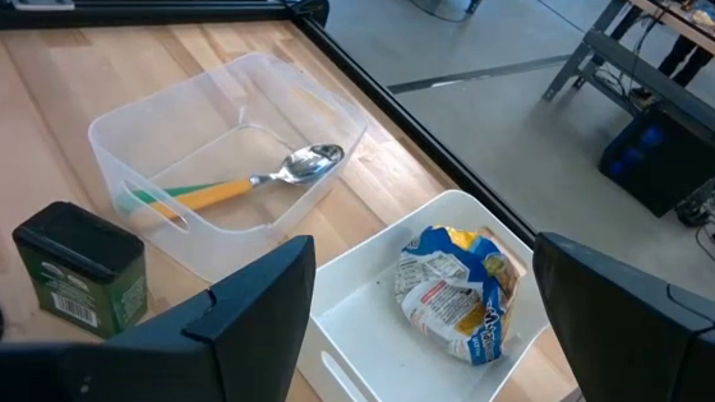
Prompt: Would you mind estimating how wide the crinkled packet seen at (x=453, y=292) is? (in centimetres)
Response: 8.8 centimetres

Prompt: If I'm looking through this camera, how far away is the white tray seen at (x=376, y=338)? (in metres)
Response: 0.339 metres

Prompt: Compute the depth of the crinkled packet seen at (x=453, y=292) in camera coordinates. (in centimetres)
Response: 31.1 centimetres

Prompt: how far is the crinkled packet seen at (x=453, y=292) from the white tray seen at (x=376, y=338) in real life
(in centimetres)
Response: 8.0 centimetres

